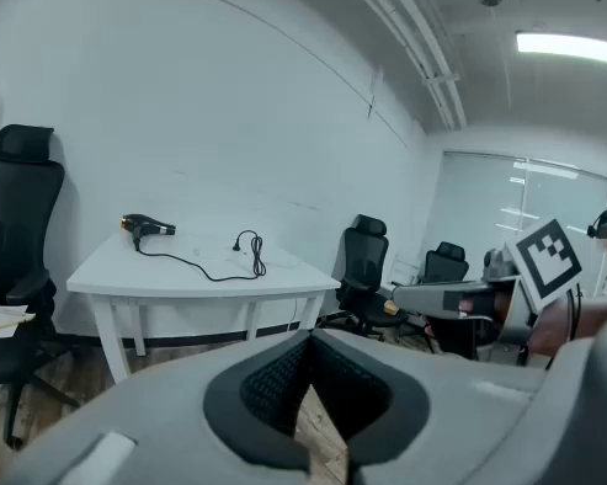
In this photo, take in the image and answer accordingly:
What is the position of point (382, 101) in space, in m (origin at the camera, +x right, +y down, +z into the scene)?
(0.795, -1.456, 1.532)

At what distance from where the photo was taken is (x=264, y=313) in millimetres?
1344

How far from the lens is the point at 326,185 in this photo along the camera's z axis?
1.390 metres

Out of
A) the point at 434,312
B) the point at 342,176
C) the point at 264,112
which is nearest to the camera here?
the point at 434,312

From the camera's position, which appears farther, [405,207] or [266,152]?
[405,207]

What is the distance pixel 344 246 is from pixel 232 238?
102.1cm

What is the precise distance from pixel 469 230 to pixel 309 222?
203.4cm

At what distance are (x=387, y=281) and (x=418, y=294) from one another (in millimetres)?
2496

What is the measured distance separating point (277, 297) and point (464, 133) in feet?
10.237

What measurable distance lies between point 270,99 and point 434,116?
8.999 ft

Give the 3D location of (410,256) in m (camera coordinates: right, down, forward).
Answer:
(1.470, 0.201, 2.321)

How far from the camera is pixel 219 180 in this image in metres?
0.944

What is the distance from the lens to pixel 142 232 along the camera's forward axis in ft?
2.158

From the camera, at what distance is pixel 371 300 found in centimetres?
155.1

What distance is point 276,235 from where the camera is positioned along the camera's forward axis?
124.7 centimetres

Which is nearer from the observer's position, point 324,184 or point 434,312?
point 434,312

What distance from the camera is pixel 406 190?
2191mm

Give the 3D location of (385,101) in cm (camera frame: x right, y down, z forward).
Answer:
(85.5, -149.7, 156.5)

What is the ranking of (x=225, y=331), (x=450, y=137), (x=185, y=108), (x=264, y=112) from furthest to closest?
(x=450, y=137) → (x=225, y=331) → (x=264, y=112) → (x=185, y=108)

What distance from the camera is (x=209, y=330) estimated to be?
114.4cm

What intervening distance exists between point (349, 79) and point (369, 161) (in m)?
0.768

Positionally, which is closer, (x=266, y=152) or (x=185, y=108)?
(x=185, y=108)

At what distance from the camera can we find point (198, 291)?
0.457 meters
